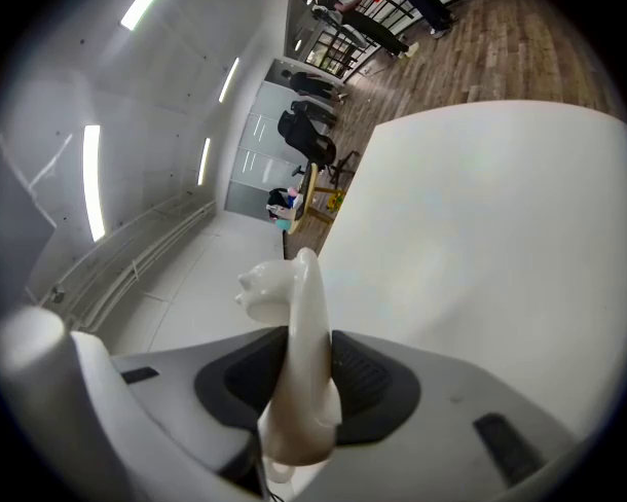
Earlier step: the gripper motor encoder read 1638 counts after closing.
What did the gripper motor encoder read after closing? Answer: 1638 counts
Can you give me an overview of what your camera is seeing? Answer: The view is a tilted fisheye look at an indoor room with a large white surface, a wood-look floor and long ceiling lights. My gripper is holding a glossy white object with a curved shape. In the background there are people, a black office chair and a small wooden piece of furniture with items on it.
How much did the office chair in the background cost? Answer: I can't tell from the photo.
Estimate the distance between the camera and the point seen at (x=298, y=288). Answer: 102 millimeters
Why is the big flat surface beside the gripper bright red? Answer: It isn't red; it's white.
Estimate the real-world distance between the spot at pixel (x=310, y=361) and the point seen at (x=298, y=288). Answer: 47 millimeters
